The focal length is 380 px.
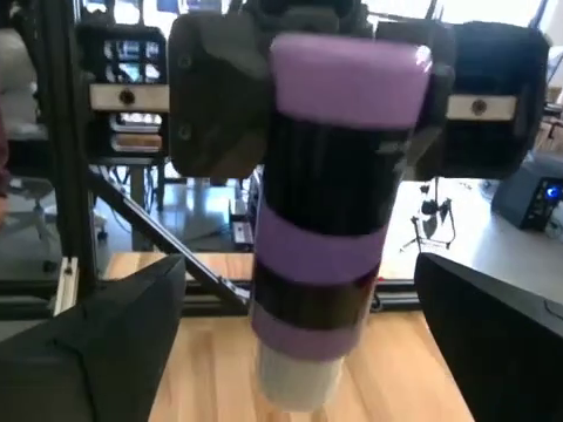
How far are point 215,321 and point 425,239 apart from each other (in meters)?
2.264

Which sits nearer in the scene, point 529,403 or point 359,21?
point 529,403

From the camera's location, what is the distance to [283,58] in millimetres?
74

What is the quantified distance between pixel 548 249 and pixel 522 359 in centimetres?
354.0

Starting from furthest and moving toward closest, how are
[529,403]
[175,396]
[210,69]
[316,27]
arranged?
[175,396]
[316,27]
[210,69]
[529,403]

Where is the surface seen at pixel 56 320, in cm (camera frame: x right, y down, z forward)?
(-3.9, 1.9, 6.6)

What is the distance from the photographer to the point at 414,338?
61.4cm

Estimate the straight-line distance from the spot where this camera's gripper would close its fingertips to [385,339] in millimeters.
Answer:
551

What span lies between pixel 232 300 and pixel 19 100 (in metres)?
1.581

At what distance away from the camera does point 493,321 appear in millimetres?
78

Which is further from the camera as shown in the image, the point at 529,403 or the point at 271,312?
the point at 271,312

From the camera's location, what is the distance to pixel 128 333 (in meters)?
0.071

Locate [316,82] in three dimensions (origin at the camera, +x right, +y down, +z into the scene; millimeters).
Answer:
(6, -24, 71)

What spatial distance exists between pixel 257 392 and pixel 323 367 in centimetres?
43.0

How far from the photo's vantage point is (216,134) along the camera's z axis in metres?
0.136

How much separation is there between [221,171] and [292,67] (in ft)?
0.236

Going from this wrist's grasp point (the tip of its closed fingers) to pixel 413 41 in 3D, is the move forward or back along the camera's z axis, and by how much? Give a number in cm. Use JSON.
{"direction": "forward", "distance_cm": 2.2}

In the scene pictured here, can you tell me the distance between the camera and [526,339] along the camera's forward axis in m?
0.070

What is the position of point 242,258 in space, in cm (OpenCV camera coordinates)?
(-7.8, 9.3, 75.6)

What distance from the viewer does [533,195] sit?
313.2cm

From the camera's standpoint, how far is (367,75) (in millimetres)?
69

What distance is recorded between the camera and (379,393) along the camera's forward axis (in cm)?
50.8

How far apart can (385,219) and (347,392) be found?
19.08 inches

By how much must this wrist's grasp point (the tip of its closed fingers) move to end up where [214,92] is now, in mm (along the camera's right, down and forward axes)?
(-32, -60, 26)

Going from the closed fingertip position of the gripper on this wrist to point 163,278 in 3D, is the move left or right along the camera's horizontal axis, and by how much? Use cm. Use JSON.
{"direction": "left", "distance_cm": 3.5}

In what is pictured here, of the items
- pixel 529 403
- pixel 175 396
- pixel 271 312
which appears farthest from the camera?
pixel 175 396

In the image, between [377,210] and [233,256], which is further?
[233,256]
